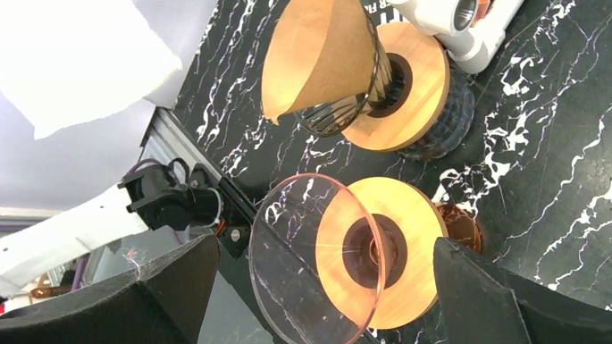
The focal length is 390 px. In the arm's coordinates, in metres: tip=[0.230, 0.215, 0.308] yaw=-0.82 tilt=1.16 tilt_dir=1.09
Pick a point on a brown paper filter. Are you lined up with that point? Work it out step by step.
Brown paper filter: at (319, 57)
Spot straight below the gripper: (511, 254)
Gap right in the picture: about -0.059 m
Gap up in the picture: about 0.129 m
Picture right, in the arm's axes = (cos(yaw), sin(yaw)) = (cos(-0.82), sin(-0.82)) = (0.682, -0.731)
Picture up, in the arm's axes = (-sin(yaw), cos(yaw)) = (0.731, 0.682)
Move = gap right * picture right + gap up * picture up = -0.059 * (0.682, -0.731) + 0.129 * (0.731, 0.682) = (0.054, 0.131) m
New position = tip + move = (0.230, 0.215) + (0.054, 0.131) = (0.284, 0.346) m
Length of the move = sqrt(0.054^2 + 0.131^2) = 0.142 m
Lined up (within 0.02 m)? 0.142 >= 0.02, so no
